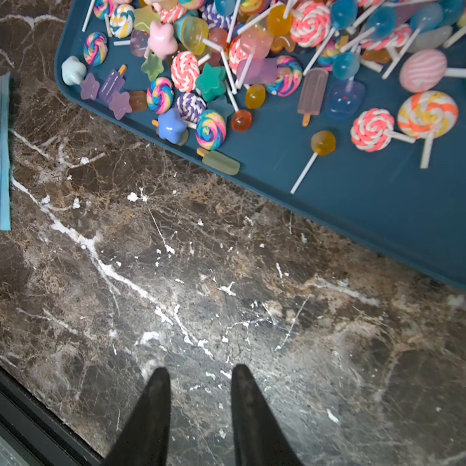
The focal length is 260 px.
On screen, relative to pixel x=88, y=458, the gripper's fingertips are higher.
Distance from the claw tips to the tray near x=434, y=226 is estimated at 164 mm.
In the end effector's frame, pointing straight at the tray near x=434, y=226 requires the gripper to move up.
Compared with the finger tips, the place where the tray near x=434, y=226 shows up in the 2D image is higher.
